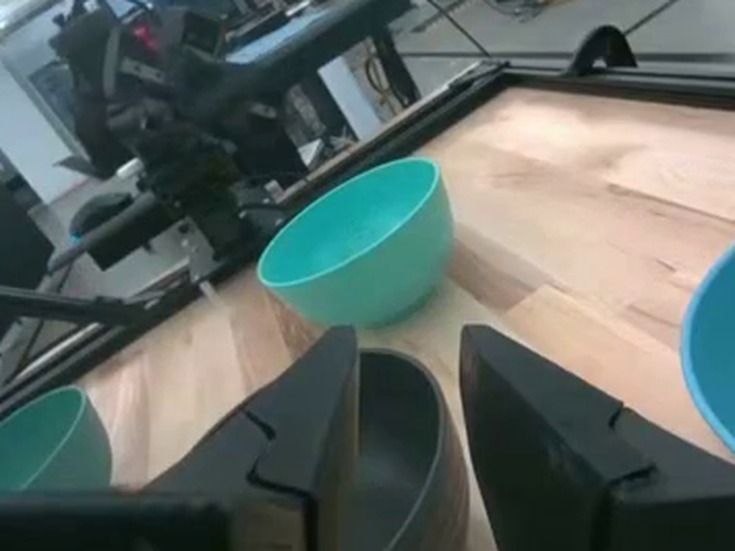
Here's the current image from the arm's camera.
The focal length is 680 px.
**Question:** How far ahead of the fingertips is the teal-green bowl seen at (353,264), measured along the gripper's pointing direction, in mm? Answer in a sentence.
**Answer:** The forward distance from the fingertips along the gripper's pointing direction to the teal-green bowl seen at (353,264) is 284 millimetres.

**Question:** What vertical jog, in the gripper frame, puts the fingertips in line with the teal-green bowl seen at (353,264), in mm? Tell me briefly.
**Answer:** Shift 107 millimetres down.

